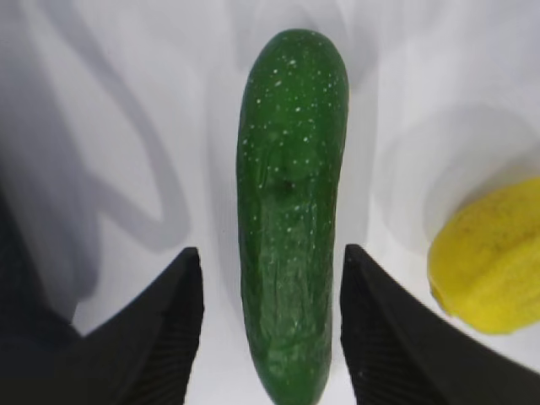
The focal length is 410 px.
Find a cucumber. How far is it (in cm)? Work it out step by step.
Location: (289, 211)
Edge pixels: (238, 213), (334, 220)
Span in the image = √((334 - 238)² + (220 - 213)²) = 96 px
Real span ≈ 4.3 cm
Depth = focal length · real span / span in the image = 410 · 4.3 / 96 = 18.4 cm
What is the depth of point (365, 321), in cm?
9.2
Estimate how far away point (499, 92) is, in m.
0.183
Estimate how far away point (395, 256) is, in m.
0.212
